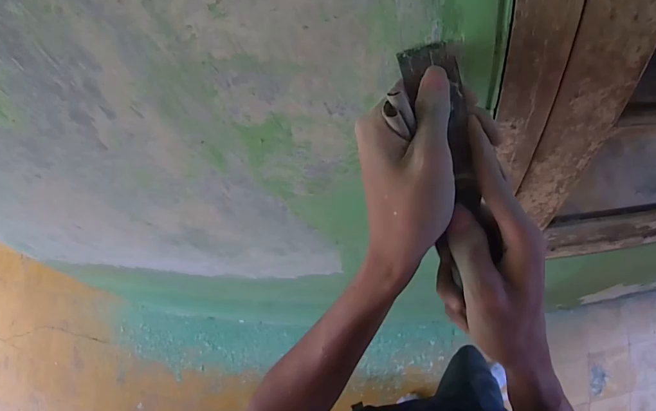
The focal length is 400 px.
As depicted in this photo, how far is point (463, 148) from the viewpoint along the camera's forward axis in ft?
0.79

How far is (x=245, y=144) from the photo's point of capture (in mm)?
353

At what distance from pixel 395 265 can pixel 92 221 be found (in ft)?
1.90

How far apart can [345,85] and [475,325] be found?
186mm

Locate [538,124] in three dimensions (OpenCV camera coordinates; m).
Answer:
(0.180, -0.066, 0.299)

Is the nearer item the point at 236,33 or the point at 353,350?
the point at 236,33

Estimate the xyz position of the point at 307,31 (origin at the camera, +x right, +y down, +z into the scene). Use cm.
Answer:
(-1.3, -10.7, 22.9)

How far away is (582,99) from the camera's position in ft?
0.88

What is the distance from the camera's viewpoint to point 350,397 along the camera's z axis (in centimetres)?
135.7

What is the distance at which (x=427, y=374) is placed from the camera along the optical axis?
4.489 ft

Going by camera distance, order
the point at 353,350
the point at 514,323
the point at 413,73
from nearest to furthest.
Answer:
1. the point at 514,323
2. the point at 413,73
3. the point at 353,350

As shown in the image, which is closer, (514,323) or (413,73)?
(514,323)

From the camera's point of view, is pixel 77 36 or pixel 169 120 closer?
pixel 77 36

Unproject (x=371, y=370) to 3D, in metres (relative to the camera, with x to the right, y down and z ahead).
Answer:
(0.160, 0.627, 1.406)

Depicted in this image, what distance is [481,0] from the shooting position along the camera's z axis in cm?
19.5

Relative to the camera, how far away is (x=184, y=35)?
0.23 m

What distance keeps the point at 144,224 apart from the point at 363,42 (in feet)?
1.60

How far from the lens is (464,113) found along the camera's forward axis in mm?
238

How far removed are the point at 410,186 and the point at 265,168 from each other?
0.20 meters

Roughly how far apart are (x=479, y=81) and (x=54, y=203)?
642mm

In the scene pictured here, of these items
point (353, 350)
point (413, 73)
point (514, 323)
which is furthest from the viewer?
point (353, 350)

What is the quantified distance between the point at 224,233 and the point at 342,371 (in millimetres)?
327

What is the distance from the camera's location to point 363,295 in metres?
0.26
